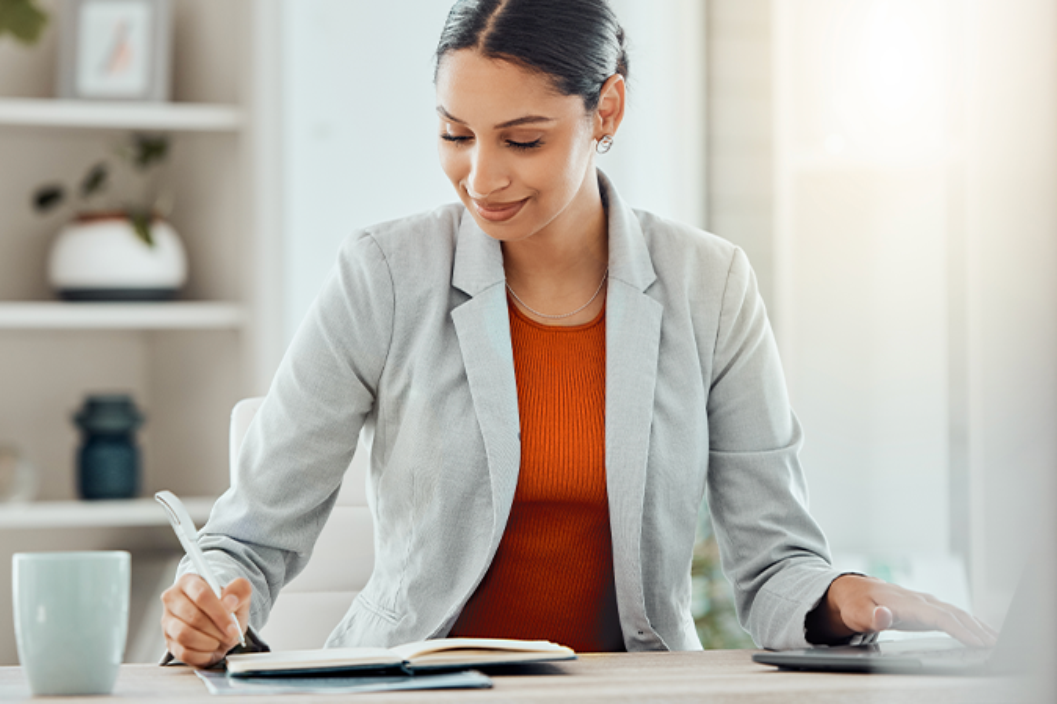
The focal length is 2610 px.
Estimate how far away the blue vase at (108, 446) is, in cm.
372.0
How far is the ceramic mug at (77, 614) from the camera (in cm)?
222.1
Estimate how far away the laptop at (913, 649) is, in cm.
231.9
